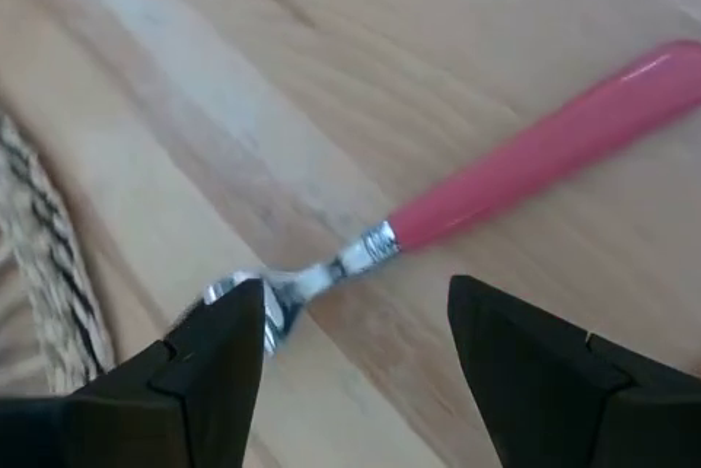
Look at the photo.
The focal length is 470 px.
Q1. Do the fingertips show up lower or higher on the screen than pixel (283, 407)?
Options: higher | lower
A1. higher

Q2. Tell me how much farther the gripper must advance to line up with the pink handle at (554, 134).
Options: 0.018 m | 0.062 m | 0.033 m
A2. 0.033 m

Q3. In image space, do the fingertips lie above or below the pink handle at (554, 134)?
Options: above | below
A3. below

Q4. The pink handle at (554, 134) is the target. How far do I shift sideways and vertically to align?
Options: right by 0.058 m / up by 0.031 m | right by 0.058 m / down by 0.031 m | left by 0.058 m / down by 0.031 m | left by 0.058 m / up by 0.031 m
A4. right by 0.058 m / up by 0.031 m

